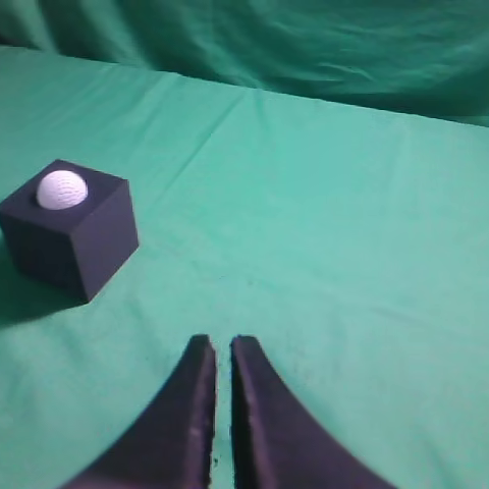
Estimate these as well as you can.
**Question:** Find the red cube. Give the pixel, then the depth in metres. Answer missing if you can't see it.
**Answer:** missing

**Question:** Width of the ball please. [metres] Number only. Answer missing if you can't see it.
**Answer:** 0.040

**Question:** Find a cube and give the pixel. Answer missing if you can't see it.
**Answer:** (70, 231)

